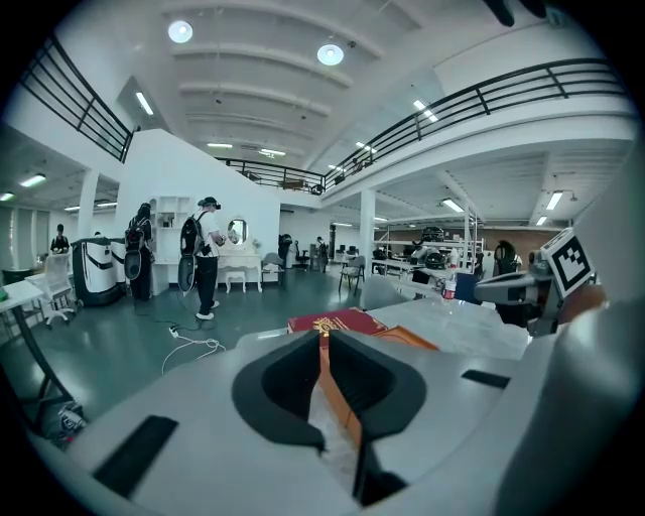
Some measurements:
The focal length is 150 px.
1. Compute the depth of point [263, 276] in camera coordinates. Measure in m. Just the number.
3.355
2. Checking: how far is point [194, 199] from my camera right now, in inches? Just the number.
96.3
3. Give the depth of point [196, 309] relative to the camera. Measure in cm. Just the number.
180.1
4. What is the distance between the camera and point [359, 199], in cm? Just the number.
424.7
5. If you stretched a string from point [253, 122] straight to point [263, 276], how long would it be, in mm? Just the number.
6303
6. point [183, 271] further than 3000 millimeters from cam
no
